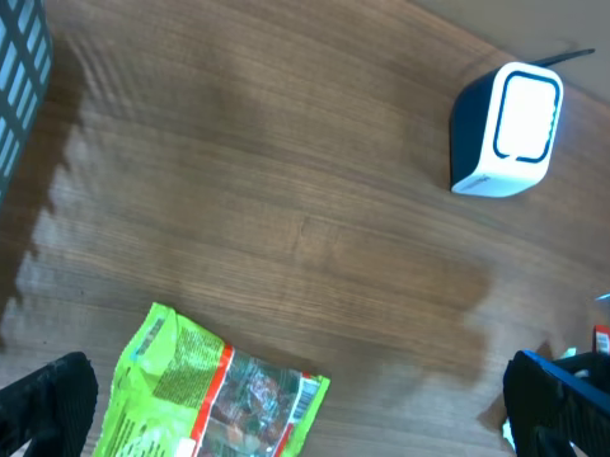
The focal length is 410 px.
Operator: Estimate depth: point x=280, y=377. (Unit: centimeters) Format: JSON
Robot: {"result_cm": 34.3}
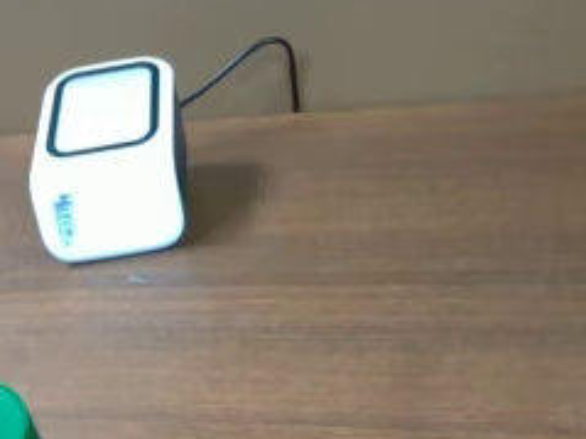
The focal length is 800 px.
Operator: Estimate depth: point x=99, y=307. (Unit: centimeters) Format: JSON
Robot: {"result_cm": 45.7}
